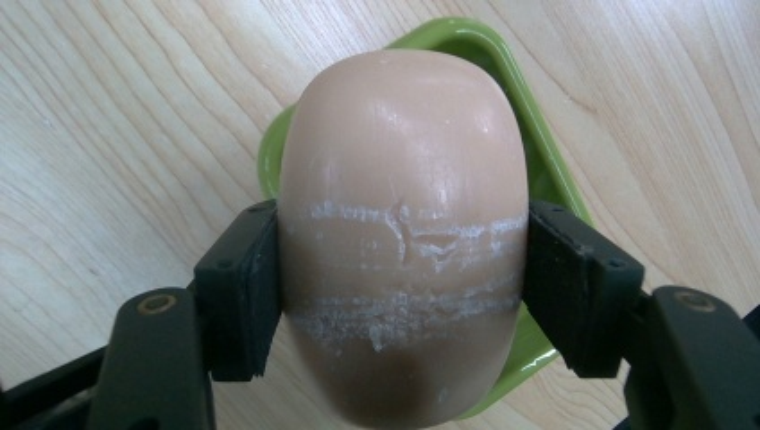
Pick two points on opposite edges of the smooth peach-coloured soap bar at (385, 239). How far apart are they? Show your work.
Real size ≈ 5.1 cm
Edge pixels: (280, 239), (524, 239)
Apparent size = 524 - 280 = 244 px
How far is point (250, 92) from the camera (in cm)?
14.8
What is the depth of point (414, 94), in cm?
7.4
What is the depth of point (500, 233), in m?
0.08
